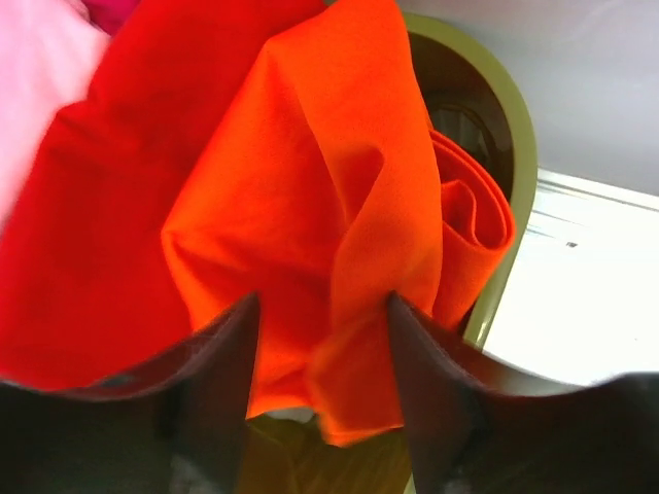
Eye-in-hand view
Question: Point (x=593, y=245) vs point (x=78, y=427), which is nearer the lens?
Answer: Point (x=78, y=427).

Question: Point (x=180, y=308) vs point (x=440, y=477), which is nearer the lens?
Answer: Point (x=440, y=477).

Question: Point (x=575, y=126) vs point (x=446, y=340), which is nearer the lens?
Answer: Point (x=446, y=340).

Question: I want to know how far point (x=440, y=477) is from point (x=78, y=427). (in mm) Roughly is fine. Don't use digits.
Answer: Sixty-nine millimetres.

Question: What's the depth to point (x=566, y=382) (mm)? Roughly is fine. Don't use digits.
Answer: Two hundred eighty-seven millimetres.

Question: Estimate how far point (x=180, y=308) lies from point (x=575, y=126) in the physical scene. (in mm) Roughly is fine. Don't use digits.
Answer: Two hundred forty-seven millimetres.

